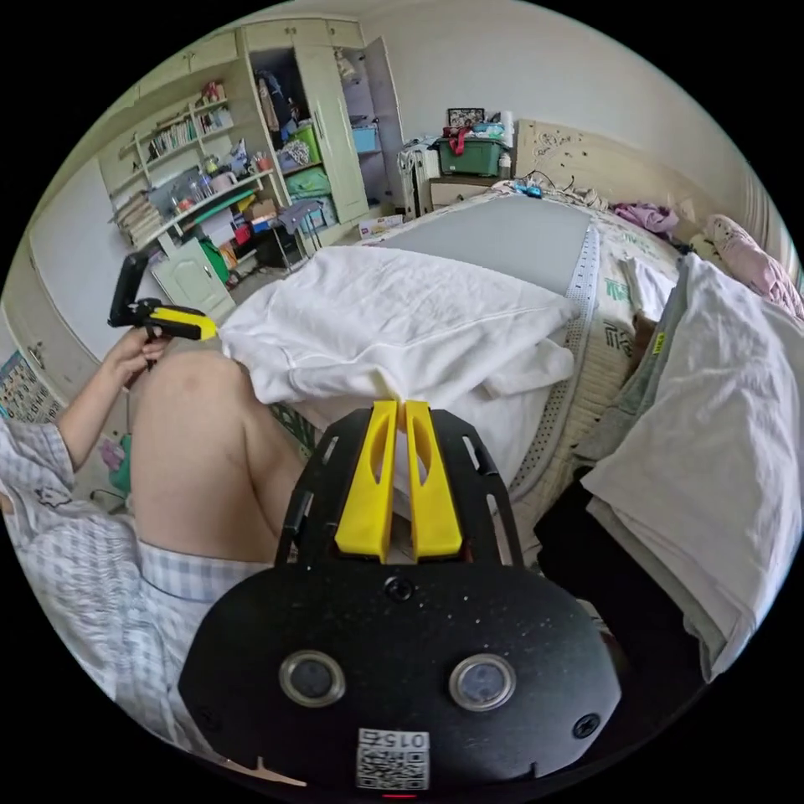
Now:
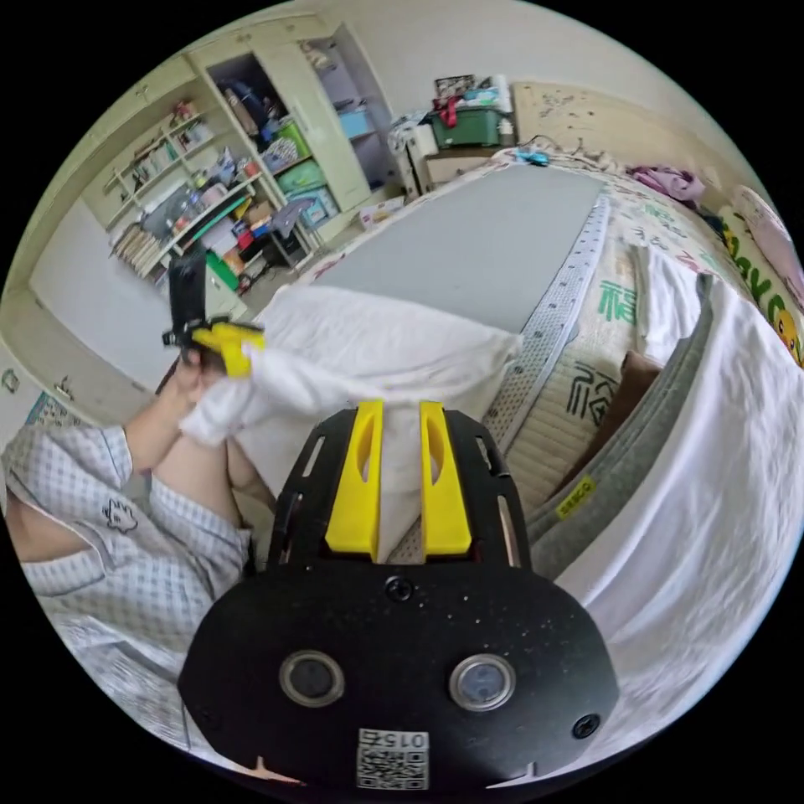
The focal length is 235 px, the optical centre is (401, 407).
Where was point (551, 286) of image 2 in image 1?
[573, 275]
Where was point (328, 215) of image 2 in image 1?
[326, 224]
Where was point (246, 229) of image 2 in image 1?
[245, 224]
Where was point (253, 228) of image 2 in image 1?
[254, 223]
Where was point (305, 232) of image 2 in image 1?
[303, 236]
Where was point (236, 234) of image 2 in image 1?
[234, 228]
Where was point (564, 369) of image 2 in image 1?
[597, 323]
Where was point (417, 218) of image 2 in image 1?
[447, 221]
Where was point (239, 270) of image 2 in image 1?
[231, 265]
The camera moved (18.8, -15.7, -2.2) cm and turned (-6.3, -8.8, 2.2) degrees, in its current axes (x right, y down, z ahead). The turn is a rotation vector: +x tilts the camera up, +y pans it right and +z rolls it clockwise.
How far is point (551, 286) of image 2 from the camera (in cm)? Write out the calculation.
Match in image 1: (573, 275)
Lens distortion: too large to triangulate
Depth by eye: about 34.3 cm
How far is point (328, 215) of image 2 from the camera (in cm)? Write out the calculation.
Match in image 1: (326, 224)
Lens distortion: too large to triangulate
Depth by eye: about 202.6 cm
